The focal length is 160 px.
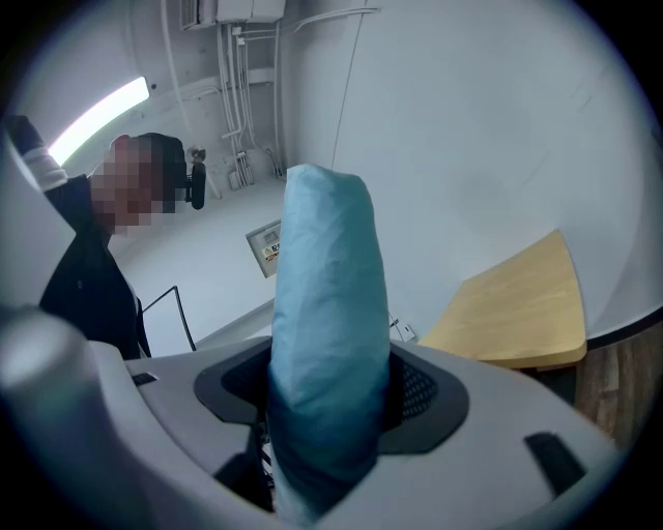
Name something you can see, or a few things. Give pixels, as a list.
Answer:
- umbrella (328,312)
- table (517,307)

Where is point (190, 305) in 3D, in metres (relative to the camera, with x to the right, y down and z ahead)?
(-1.284, 0.398, 1.105)

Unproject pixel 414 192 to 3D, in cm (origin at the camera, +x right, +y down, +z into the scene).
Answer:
(50.0, -42.3, 83.1)

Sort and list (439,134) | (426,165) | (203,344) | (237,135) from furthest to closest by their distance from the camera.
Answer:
(237,135), (203,344), (426,165), (439,134)

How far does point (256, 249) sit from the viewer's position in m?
1.48

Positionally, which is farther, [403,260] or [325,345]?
[403,260]

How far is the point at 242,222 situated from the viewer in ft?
5.12

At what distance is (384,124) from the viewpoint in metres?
0.73

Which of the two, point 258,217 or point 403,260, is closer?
point 403,260

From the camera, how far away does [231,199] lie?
1.68 metres

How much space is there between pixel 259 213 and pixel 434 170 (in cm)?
166.7

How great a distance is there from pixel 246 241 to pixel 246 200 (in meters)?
0.62

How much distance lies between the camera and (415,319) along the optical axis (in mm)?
1379

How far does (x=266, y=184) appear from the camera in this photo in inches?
73.07

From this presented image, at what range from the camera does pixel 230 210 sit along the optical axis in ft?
5.26

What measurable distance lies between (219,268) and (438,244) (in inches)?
70.93

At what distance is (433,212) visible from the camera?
0.80 meters

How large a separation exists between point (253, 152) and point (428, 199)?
1921 millimetres
